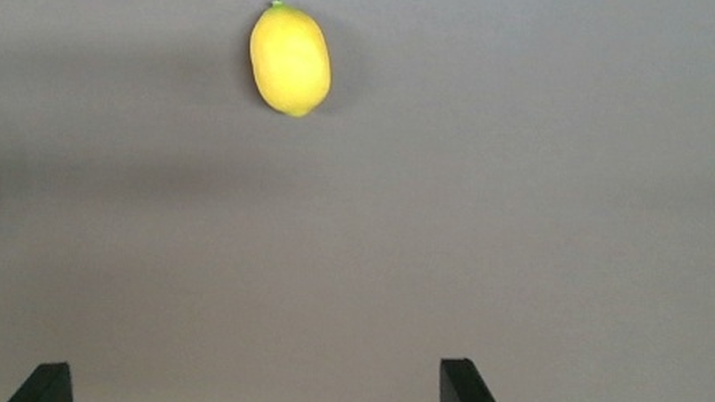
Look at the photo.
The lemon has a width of 0.06 m.
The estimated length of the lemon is 0.09 m.
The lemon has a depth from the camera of 0.47 m.
